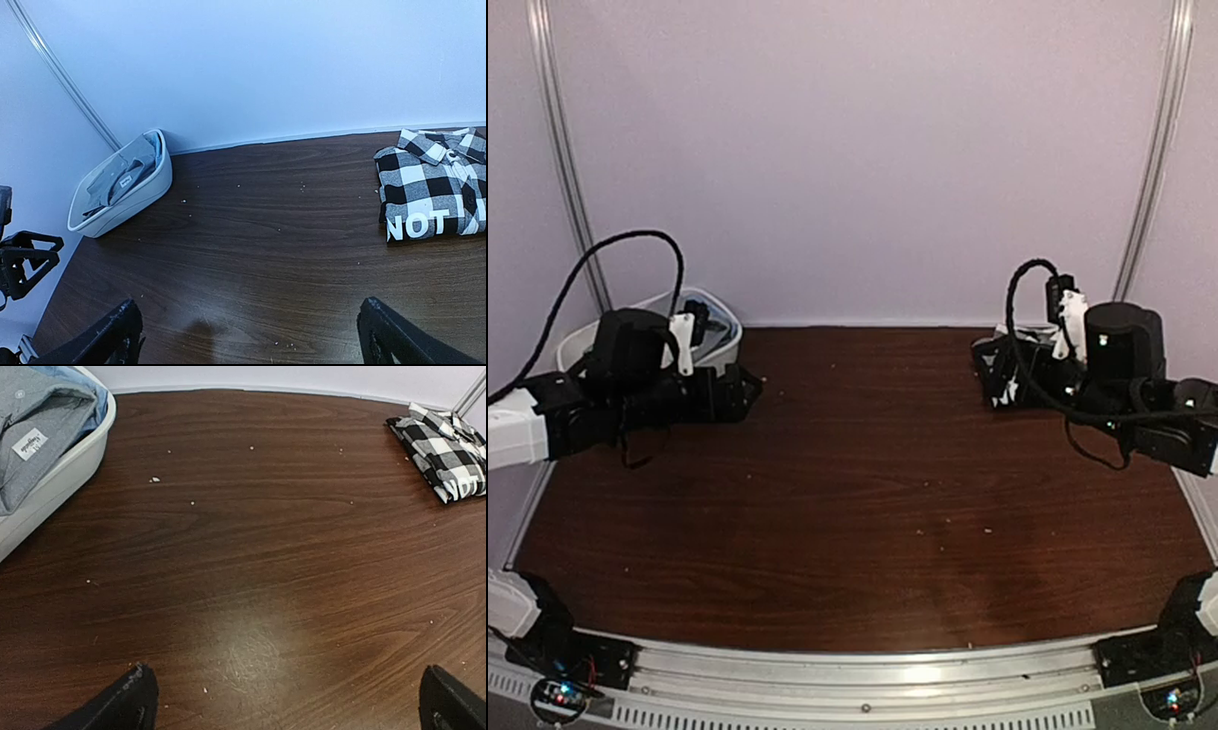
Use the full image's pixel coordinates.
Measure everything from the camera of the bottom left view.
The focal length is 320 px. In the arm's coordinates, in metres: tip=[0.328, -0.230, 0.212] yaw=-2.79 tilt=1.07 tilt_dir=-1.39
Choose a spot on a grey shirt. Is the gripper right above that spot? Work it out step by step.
Grey shirt: pixel (22, 428)
Going straight down, the gripper lands at: (221, 705)
Gap right in the image ≈ -0.234 m
Gap up in the image ≈ 0.188 m
Image right, in the arm's axes = (cos(yaw), sin(yaw)) = (cos(-2.79), sin(-2.79)) = (-0.939, -0.344)
Image up, in the arm's axes = (-sin(yaw), cos(yaw)) = (0.344, -0.939)
Move = gap right * image right + gap up * image up = -0.234 * (-0.939, -0.344) + 0.188 * (0.344, -0.939) = (0.284, -0.096) m
New position = tip + move = (0.328, -0.230) + (0.284, -0.096) = (0.612, -0.326) m
Length of the move = sqrt(0.284^2 + (-0.096)^2) = 0.300 m
Lined up (within 0.02 m)? 0.300 >= 0.02, so no
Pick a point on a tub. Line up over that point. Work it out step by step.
Tub: pixel (59, 481)
Going straight down, the gripper lands at: (221, 705)
Gap right in the image ≈ -0.186 m
Gap up in the image ≈ 0.165 m
Image right, in the arm's axes = (cos(yaw), sin(yaw)) = (cos(-2.79), sin(-2.79)) = (-0.939, -0.344)
Image up, in the arm's axes = (-sin(yaw), cos(yaw)) = (0.344, -0.939)
Move = gap right * image right + gap up * image up = -0.186 * (-0.939, -0.344) + 0.165 * (0.344, -0.939) = (0.231, -0.091) m
New position = tip + move = (0.328, -0.230) + (0.231, -0.091) = (0.559, -0.321) m
Length of the move = sqrt(0.231^2 + (-0.091)^2) = 0.248 m
Lined up to begin with (within 0.02 m)? 0.248 >= 0.02, so no
